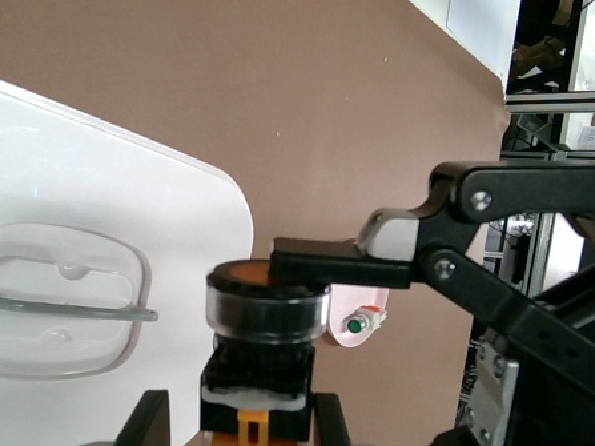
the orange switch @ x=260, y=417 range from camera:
0.129m.
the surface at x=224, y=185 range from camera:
0.409m.
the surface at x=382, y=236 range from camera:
0.152m.
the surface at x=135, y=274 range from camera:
0.354m.
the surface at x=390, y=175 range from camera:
0.913m.
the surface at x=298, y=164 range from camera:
0.717m.
